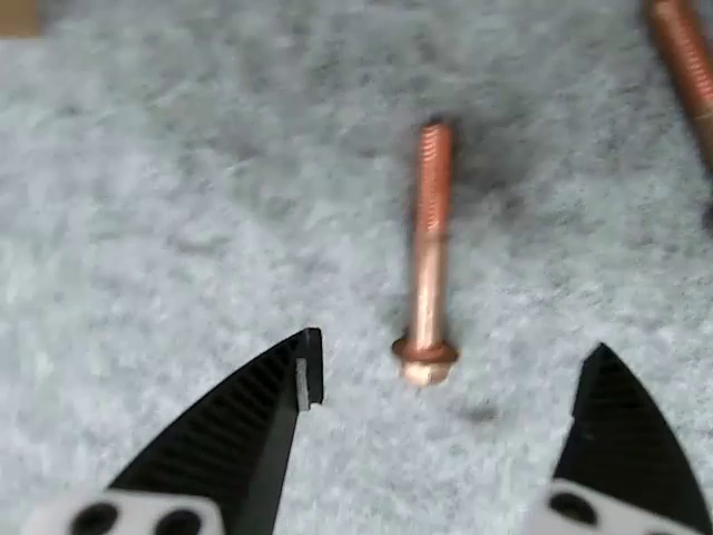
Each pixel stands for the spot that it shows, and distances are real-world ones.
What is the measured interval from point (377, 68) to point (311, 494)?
163 millimetres

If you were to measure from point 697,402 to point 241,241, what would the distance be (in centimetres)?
15.6

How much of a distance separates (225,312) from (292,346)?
64 millimetres

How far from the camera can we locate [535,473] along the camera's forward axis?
7.23 inches

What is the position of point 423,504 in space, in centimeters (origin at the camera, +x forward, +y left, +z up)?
(19.8, -3.2, -9.4)

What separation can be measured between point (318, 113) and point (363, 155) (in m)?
0.018

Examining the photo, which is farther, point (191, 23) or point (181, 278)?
point (181, 278)

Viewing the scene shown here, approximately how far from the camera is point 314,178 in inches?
5.98

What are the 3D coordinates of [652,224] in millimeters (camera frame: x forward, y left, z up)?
(141, -86, 11)

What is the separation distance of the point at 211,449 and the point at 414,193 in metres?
0.091

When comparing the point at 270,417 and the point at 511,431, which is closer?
the point at 270,417

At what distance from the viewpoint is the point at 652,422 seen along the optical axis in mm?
90

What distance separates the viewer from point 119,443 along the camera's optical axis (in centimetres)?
21.3

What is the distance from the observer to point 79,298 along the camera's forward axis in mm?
187

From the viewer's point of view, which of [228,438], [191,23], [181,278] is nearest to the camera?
[228,438]

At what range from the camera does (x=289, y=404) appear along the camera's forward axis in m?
0.111

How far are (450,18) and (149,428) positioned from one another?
18.5 cm

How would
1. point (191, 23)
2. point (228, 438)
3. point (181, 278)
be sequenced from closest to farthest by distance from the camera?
point (228, 438) → point (191, 23) → point (181, 278)

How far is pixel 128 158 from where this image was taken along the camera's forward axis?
6.32 inches

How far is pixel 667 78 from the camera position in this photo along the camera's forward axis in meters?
0.125

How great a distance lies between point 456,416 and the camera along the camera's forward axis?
0.589 feet

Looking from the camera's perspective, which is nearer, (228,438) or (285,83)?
(228,438)

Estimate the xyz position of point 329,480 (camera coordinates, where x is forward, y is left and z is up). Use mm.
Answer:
(201, 5, -86)
